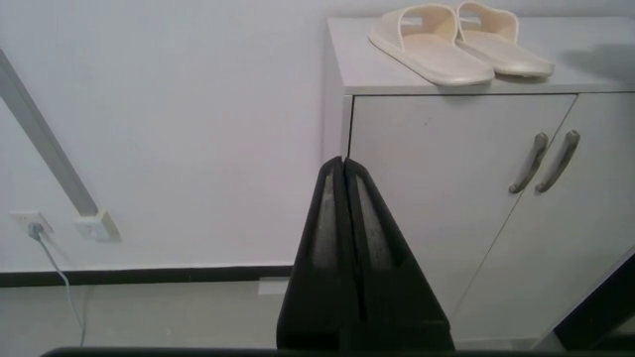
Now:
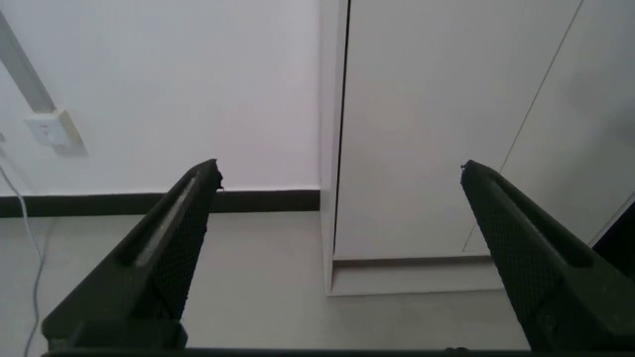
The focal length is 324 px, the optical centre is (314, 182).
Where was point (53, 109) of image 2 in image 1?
[96, 212]
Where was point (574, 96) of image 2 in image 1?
[510, 260]
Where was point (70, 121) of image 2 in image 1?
[110, 219]
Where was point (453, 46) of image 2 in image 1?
[419, 242]
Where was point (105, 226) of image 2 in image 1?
[135, 294]
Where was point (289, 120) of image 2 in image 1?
[293, 218]
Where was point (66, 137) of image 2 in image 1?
[107, 233]
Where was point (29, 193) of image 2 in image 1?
[68, 269]
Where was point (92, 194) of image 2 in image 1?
[124, 268]
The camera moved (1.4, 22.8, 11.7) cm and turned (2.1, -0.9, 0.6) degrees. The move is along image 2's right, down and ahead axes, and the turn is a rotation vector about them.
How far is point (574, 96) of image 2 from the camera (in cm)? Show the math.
In image 1: (510, 260)
Lens distortion: too large to triangulate
Estimated depth ≈ 35.3 cm
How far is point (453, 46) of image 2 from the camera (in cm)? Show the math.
In image 1: (419, 242)
Lens distortion: small
Without the rotation = (419, 242) rotated by (-2.1, 0.9, -0.6) degrees = (426, 254)
Parallax in y = 254 - 46 = 208 px
Pixels from centre = 254 - 182 = 72 px
Depth = (focal length × move down - pixels from centre × move ahead) / parallax = (324 × 22.8 - 72 × 11.7) / 208 = (7387.2 - 842.4) / 208 = 6544.8 / 208 = 31.5 cm
